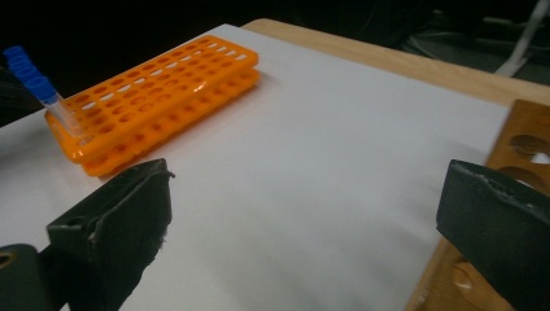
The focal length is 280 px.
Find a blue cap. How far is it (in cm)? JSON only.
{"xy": [39, 86], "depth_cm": 22.7}
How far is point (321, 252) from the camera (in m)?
0.217
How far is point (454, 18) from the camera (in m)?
1.530
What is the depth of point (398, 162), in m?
0.268
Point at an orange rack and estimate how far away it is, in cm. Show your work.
Position in the image: (142, 106)
Endpoints: (64, 150), (243, 48)
Apparent size = √((243 - 64)² + (150 - 48)²) = 206 px
True size ≈ 23.8 cm
Distance = focal length · true size / apparent size = 280 · 23.8 / 206 = 32.3 cm
